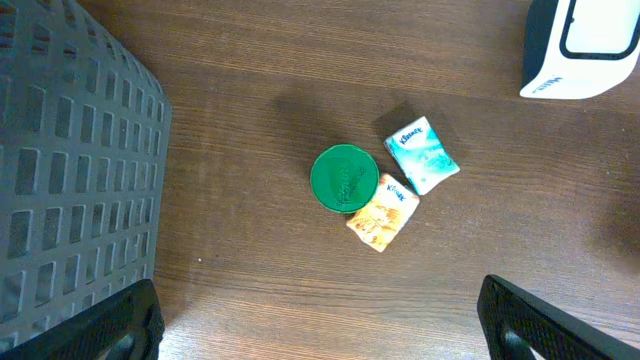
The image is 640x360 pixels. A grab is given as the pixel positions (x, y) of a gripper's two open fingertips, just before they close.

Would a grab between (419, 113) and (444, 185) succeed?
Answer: Yes

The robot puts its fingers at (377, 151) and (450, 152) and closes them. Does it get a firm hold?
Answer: No

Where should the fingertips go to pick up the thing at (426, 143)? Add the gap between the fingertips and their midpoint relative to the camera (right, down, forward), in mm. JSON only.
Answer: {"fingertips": [[399, 125], [436, 186]], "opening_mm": 84, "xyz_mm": [114, -29, 383]}

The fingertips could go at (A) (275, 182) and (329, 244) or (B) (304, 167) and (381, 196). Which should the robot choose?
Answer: B

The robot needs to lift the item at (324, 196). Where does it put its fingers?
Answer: [[317, 147], [370, 211]]

